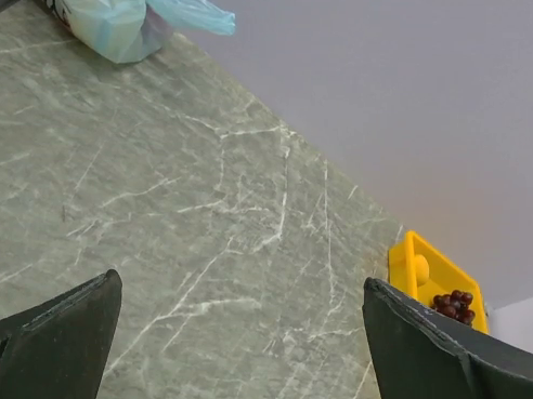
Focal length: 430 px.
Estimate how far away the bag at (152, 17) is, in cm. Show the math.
Actual span ≈ 21.9 cm
Endpoints: (57, 17), (234, 17)
Span in the image = 234 − 57 = 177 px
Depth = focal length × actual span / span in the image = 430 × 21.9 / 177 = 53.2 cm
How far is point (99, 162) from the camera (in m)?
0.51
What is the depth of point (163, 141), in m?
0.59
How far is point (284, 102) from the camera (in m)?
0.79
